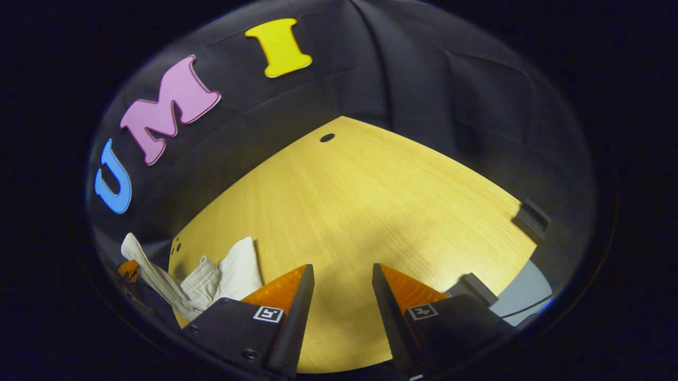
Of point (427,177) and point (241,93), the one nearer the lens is point (427,177).
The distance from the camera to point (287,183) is 46.4 centimetres.
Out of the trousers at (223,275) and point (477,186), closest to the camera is point (477,186).
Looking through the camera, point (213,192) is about 54.2 centimetres away.
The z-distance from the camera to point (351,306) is 19.2 centimetres.
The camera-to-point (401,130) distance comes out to 69.3 centimetres.
